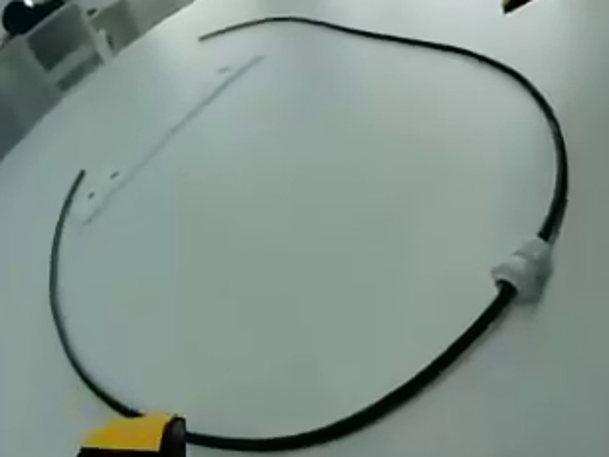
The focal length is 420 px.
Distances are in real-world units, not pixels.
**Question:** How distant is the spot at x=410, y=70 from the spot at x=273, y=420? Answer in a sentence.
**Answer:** The vector from the spot at x=273, y=420 to the spot at x=410, y=70 has a length of 32.8cm.

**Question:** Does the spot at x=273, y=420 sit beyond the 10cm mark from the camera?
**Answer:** yes

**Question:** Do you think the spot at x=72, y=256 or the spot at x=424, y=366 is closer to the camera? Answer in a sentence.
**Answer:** Looking at the spot at x=72, y=256 and the spot at x=424, y=366, what sits nearer the lens is the spot at x=424, y=366.

